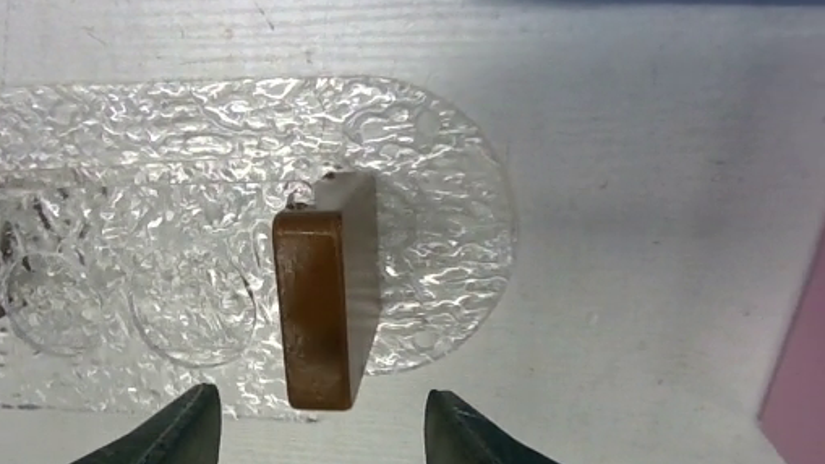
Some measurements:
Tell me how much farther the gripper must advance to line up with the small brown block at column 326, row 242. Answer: Still 4.1cm.
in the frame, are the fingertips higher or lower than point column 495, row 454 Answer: The fingertips are higher in the frame.
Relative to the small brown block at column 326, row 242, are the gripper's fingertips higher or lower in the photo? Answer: In the photo, the gripper's fingertips appear lower than the small brown block at column 326, row 242.
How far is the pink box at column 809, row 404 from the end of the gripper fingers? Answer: Estimated at 17.7cm.
